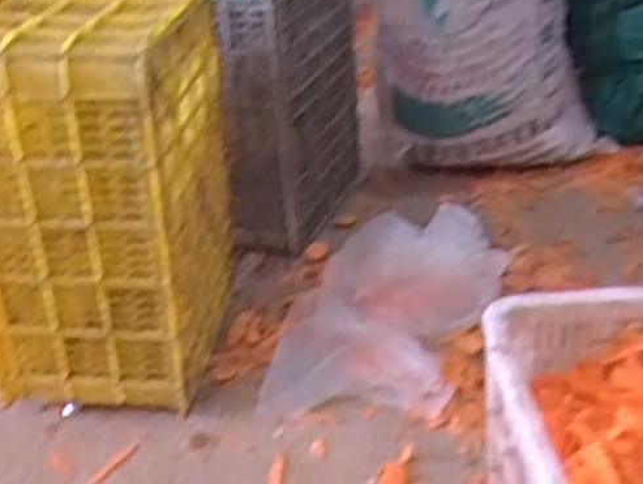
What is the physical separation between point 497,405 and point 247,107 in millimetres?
728

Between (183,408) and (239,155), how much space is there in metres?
0.433

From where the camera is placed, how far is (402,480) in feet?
3.230

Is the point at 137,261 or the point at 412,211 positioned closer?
the point at 137,261

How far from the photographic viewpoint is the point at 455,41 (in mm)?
1529

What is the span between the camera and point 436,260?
1.307 metres

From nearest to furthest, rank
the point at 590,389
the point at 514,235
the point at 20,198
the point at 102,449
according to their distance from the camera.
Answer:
the point at 590,389, the point at 20,198, the point at 102,449, the point at 514,235

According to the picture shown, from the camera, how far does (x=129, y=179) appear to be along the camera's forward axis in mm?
941

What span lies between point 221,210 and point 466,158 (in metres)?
0.589

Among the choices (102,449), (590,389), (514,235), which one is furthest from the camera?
(514,235)

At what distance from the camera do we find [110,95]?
2.926 ft

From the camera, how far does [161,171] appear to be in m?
0.942

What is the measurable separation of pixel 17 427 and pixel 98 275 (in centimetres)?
27.4

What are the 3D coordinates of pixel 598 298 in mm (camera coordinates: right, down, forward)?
(270, 55, 823)

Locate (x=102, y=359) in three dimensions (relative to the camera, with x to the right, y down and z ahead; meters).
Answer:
(-0.287, 0.154, 1.065)

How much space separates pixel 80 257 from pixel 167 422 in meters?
0.262

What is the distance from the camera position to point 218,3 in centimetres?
127.7

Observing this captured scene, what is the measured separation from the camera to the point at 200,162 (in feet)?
3.658

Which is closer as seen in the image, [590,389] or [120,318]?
[590,389]

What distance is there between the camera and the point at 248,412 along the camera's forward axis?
1120 millimetres

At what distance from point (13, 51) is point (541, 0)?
40.41 inches

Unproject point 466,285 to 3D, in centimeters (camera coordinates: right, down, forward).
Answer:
(22.2, 6.6, 128.2)
